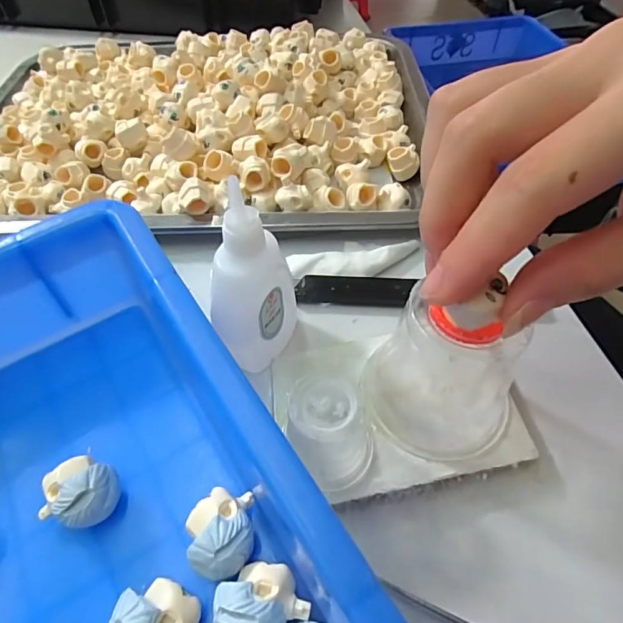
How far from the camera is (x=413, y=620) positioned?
164 millimetres

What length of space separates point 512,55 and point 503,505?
0.807 meters

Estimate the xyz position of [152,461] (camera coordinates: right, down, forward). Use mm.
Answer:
(-67, 63, 189)

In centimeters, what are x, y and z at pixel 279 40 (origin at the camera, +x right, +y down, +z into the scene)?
(-2.8, -23.1, 37.0)

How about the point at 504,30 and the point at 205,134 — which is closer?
the point at 205,134

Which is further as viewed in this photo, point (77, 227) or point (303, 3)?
point (303, 3)

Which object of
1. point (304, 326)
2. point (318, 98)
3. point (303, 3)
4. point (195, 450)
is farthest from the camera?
point (303, 3)

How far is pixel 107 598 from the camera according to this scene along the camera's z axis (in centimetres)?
15.9

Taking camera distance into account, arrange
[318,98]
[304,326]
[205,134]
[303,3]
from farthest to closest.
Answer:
[303,3], [318,98], [205,134], [304,326]

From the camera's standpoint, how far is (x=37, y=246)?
0.614 feet

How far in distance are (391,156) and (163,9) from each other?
360 millimetres

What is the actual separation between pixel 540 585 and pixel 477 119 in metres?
0.159

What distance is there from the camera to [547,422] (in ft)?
0.678

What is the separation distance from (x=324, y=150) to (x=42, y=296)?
0.193 metres

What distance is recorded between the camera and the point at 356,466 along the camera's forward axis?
0.609 feet

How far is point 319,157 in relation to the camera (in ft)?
0.977

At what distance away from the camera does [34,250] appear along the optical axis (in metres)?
0.187

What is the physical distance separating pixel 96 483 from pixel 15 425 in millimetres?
66

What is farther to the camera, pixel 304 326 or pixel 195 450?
pixel 304 326

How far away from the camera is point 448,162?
0.131 metres

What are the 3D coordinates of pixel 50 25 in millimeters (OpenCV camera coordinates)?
(-297, -325, 476)

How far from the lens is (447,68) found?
2.458ft

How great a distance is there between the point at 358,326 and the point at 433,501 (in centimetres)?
8.8
